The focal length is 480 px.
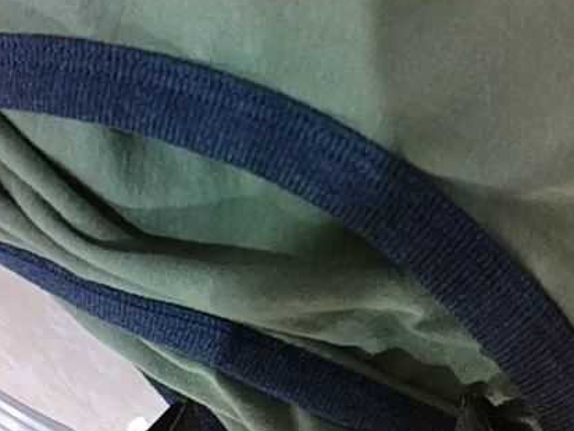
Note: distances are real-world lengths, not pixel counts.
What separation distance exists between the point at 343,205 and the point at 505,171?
0.094 feet

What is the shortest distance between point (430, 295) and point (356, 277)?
0.049 ft

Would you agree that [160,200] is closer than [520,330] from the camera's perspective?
No

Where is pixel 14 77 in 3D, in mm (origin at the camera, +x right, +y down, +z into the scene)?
(-55, -26, 82)

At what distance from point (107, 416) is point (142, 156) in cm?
15.2

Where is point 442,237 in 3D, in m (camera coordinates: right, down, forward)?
(0.027, 0.004, 0.080)

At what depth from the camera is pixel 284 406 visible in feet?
0.38

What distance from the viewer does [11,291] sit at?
0.17 m

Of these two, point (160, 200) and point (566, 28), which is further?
point (160, 200)

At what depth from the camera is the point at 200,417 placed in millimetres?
139

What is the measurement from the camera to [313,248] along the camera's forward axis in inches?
3.76

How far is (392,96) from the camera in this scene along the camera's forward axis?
0.07 m

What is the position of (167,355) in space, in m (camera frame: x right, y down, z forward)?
(-0.032, 0.037, 0.120)

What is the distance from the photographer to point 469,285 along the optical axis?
7.9 centimetres

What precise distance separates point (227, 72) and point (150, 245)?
1.66 inches

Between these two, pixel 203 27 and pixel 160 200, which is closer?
pixel 203 27

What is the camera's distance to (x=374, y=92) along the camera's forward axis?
76 mm

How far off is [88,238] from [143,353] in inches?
1.58

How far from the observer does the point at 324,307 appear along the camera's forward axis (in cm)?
9.6

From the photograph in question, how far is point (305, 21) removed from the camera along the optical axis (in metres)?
0.07

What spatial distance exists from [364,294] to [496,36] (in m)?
0.05
